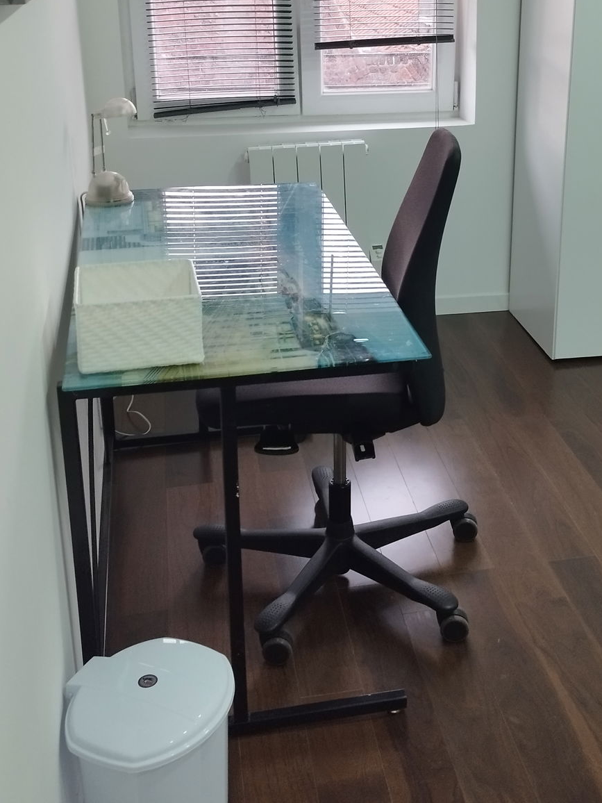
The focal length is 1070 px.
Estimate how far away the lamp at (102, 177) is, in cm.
271.8
